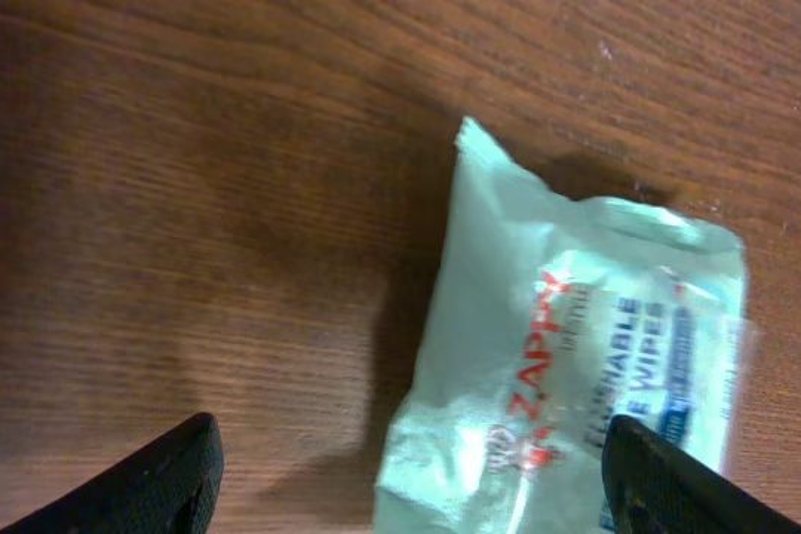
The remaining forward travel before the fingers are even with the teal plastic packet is 0.6 centimetres.
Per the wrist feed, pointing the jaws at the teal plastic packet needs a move up.
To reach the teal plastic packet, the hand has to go right.
